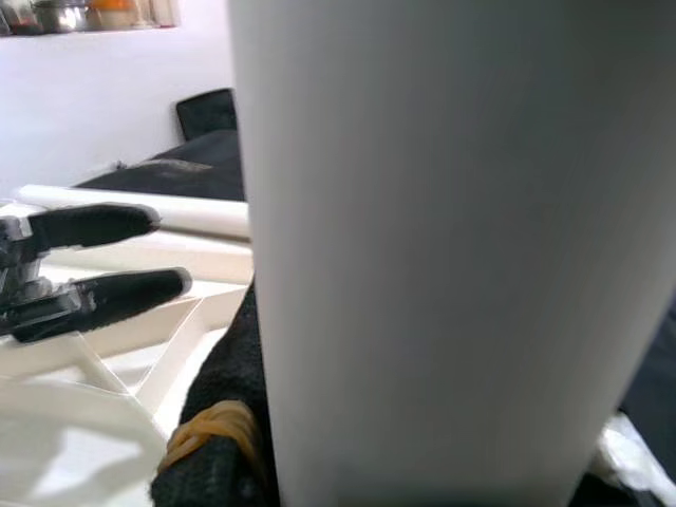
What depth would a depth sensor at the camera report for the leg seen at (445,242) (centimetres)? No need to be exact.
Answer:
5 cm.
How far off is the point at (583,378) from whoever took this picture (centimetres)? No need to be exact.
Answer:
6 cm.
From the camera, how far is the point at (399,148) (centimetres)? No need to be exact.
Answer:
4 cm.
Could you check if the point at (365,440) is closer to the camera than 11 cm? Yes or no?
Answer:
Yes.
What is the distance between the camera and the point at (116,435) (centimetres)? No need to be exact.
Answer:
28 cm.
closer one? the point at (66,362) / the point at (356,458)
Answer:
The point at (356,458).
